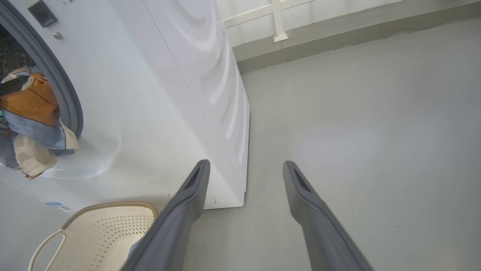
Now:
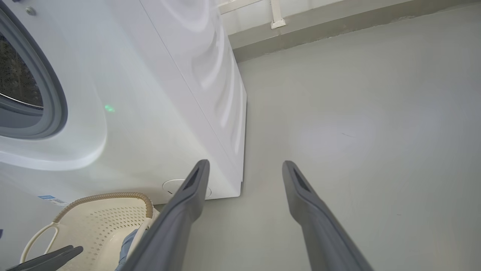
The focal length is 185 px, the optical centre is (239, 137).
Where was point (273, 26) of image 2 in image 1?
[275, 40]
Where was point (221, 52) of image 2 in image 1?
[227, 67]
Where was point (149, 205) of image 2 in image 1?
[156, 214]
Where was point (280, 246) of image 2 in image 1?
[283, 256]
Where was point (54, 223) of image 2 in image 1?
[62, 230]
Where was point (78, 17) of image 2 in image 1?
[103, 43]
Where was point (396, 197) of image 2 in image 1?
[396, 208]
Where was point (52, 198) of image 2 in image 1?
[60, 205]
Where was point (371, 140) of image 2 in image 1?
[371, 152]
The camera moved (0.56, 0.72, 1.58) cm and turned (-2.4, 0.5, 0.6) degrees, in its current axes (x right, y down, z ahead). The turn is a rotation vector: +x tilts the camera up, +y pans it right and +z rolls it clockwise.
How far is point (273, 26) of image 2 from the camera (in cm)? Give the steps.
Match in image 1: (275, 40)
Lens distortion: small
Corrected for the turn = (275, 40) rotated by (2.4, -0.5, -0.6) degrees = (273, 30)
Parallax in y = 30 − 26 = 4 px, too small to triangulate
Depth by eye ≈ 81.0 cm
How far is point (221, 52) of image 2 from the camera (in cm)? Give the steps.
Match in image 1: (227, 67)
Lens distortion: small
Corrected for the turn = (227, 67) rotated by (2.4, -0.5, -0.6) degrees = (224, 58)
Parallax in y = 58 − 52 = 6 px, too small to triangulate
Depth by eye ≈ 43.1 cm
